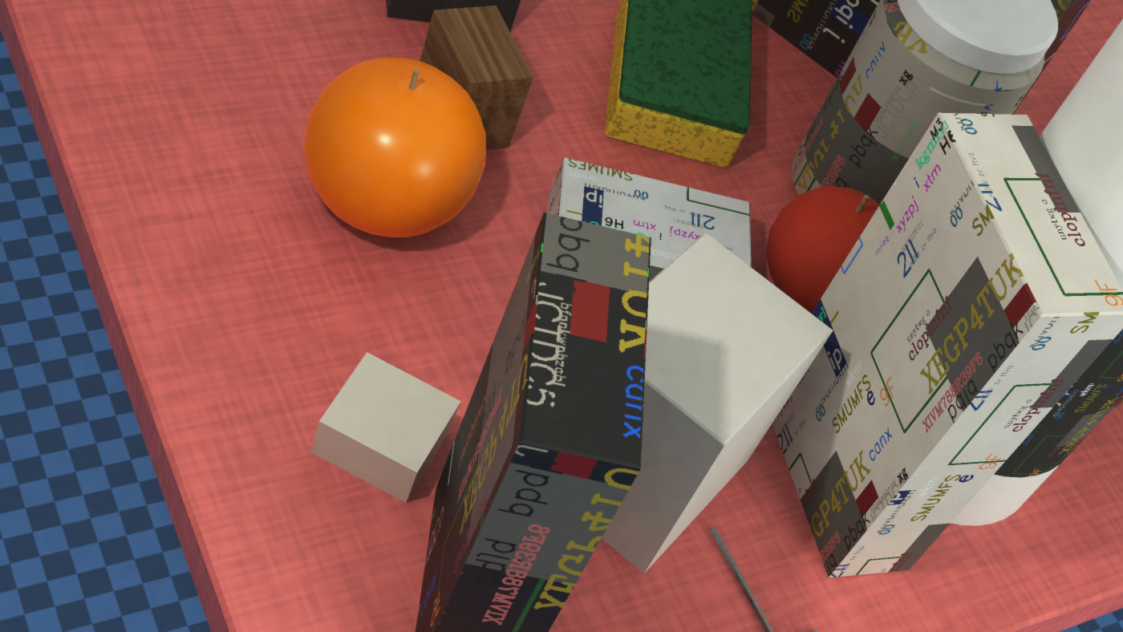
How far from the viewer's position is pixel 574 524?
477 mm

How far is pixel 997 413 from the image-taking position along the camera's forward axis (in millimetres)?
569

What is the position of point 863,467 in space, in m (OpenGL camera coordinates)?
(0.119, -0.060, -0.626)

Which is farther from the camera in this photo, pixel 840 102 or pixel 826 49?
pixel 826 49

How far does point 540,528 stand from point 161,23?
0.382 m

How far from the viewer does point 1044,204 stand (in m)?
0.555

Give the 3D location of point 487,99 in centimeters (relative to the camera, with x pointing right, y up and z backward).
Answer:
(-3.4, 9.9, -72.4)

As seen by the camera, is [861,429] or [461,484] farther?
[861,429]

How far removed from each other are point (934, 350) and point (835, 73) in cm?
31.5

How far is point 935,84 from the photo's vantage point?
69.6cm

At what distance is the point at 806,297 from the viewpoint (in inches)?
28.26

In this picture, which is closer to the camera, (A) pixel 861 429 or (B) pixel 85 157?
(A) pixel 861 429

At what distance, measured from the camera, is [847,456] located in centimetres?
63.7

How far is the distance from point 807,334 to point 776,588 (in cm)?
11.2

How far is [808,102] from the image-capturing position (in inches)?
33.06

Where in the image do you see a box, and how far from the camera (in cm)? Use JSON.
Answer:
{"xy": [707, 389], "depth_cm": 57.3}

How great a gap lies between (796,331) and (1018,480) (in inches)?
5.31

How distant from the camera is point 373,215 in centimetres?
66.5
